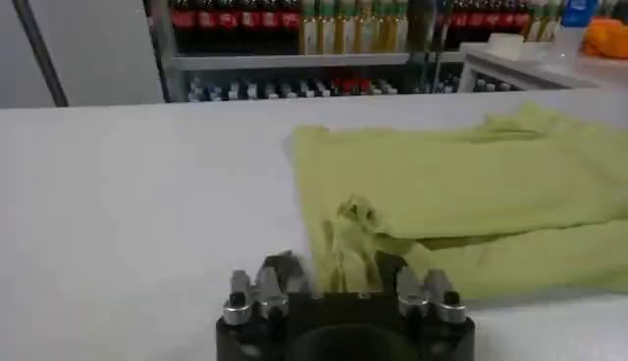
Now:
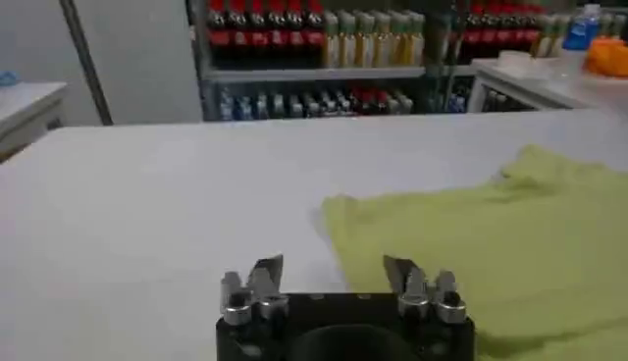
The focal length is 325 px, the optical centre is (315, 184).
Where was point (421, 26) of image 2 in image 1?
[405, 9]
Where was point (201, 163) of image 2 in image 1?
[124, 150]
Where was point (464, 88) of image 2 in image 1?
[452, 77]
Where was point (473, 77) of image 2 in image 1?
[462, 64]
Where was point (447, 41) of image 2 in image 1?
[434, 26]
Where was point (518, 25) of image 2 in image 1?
[508, 9]
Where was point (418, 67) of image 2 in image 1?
[402, 53]
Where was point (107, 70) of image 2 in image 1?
[64, 59]
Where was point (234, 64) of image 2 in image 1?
[200, 49]
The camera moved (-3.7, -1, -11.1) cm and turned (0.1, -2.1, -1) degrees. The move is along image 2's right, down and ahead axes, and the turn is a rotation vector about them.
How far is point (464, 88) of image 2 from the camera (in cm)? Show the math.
Match in image 1: (452, 77)
Lens distortion: small
With the camera's turn undone = (452, 77) rotated by (-0.1, 2.1, 1) degrees = (468, 78)
Disparity in y = 78 − 88 = -10 px
Pixels from centre = 78 − 184 = -106 px
Depth = (focal length × move down − pixels from centre × move ahead) / disparity = (325 × (-1) − (-106) × (-11.1)) / (-10) = (-325 − 1176.6) / (-10) = -1501.6 / (-10) = 150.2 cm
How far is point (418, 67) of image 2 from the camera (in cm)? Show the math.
Match in image 1: (402, 53)
Lens distortion: small
With the camera's turn undone = (402, 53) rotated by (-0.1, 2.1, 1) degrees = (417, 54)
Disparity in y = 54 − 67 = -13 px
Pixels from centre = 54 − 184 = -130 px
Depth = (focal length × move down − pixels from centre × move ahead) / disparity = (325 × (-1) − (-130) × (-11.1)) / (-13) = (-325 − 1443) / (-13) = -1768 / (-13) = 136.0 cm
